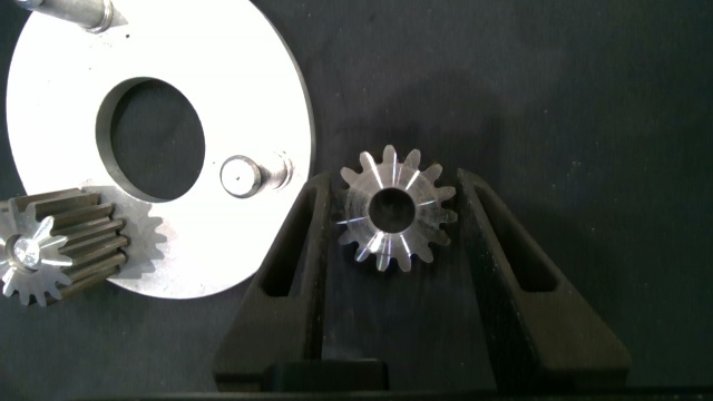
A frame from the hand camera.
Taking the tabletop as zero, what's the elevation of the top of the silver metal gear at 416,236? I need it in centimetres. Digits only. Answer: 2.3
